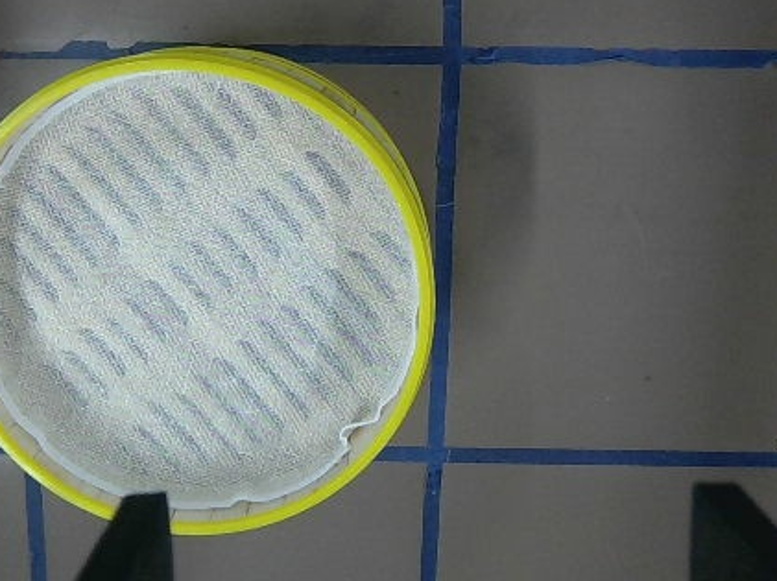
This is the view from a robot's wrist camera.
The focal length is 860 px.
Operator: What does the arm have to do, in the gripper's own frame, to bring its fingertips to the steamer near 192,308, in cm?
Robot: The hand-frame displacement from the fingertips to the steamer near 192,308 is 9.3 centimetres left, 2.2 centimetres down and 24.8 centimetres forward.
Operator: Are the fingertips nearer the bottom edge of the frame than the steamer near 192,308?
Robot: Yes.
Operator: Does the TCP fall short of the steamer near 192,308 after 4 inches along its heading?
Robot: yes
